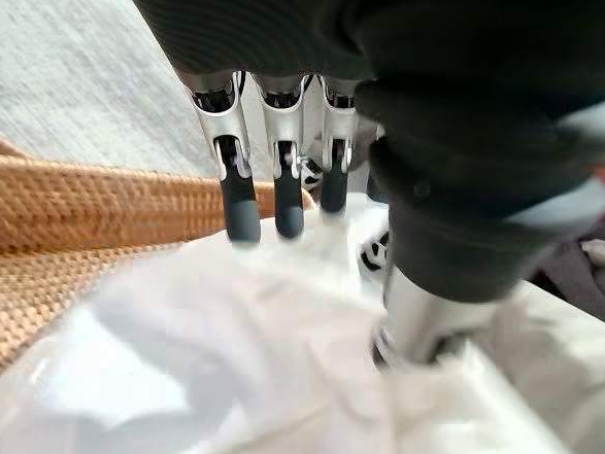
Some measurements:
At what distance from the camera does pixel (368, 107) appear? I need it in centimetres. Answer in a sentence.
From the viewpoint of this photo, pixel (368, 107) is 7.1 cm away.
What is the distance between the camera and pixel (283, 51)? I need it in centimetres. Answer in a sentence.
Pixel (283, 51) is at a depth of 7.1 cm.
Tell me how far into the scene pixel (223, 90) sits, measured from the camera. I need it in centimetres. Answer in a sentence.
The estimated depth of pixel (223, 90) from the camera is 11.0 cm.
How far from the camera would you say pixel (464, 270) is? I need it in centimetres. Answer in a sentence.
Measured from the camera, pixel (464, 270) is 7.9 cm away.
What's the as-the-crow-flies distance from pixel (283, 51) to pixel (223, 90)? I need it in centimetres. Answer in a sentence.
distance from pixel (283, 51) to pixel (223, 90) is roughly 4.6 cm
How far from the camera would you say pixel (530, 211) is? I need it in centimetres. Answer in a sentence.
The distance from the camera to pixel (530, 211) is 6.5 cm.
distance camera pixel (460, 301)
I need it in centimetres. Answer in a sentence.
The camera sees pixel (460, 301) at a depth of 8.6 cm.
camera to pixel (426, 291) distance pls
I need it in centimetres. Answer in a sentence.
Pixel (426, 291) lies at roughly 8.7 cm from the camera.
